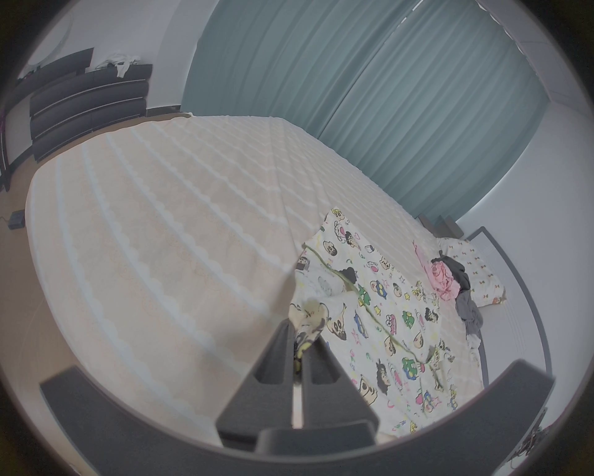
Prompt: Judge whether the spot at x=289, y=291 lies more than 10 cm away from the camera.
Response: yes

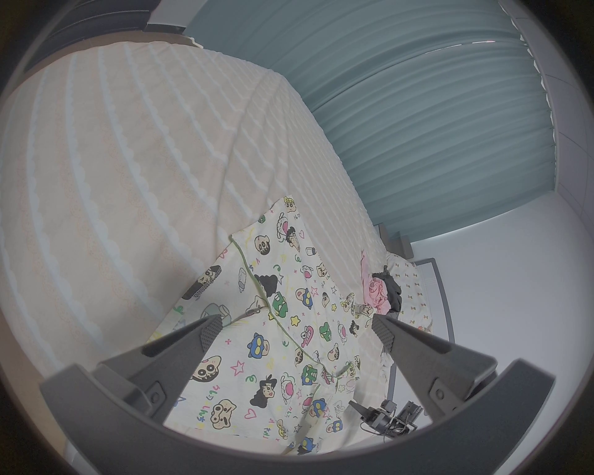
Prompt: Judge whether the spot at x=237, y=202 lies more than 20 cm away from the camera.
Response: yes

